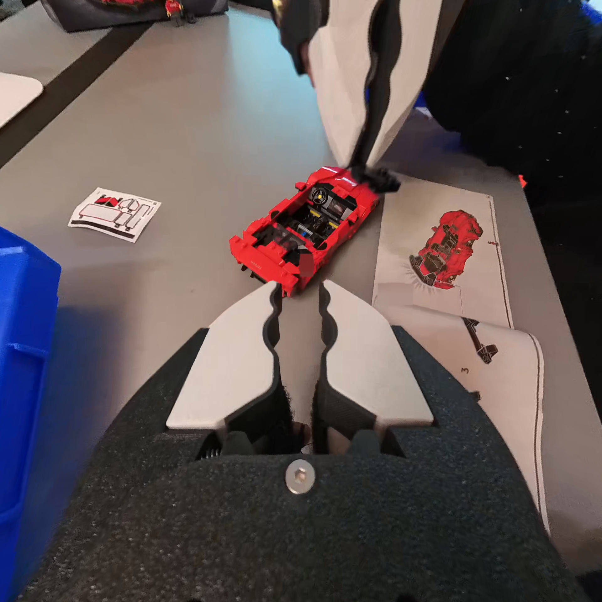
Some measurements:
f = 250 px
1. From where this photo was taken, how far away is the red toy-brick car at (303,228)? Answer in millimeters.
About 233mm.
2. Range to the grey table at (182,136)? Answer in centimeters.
About 29.8cm.
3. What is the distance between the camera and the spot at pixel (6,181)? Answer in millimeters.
About 246mm.
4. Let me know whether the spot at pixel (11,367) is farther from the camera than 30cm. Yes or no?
No.
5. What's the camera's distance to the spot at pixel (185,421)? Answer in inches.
About 2.5in.
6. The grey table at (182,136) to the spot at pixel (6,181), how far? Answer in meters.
About 0.174m.
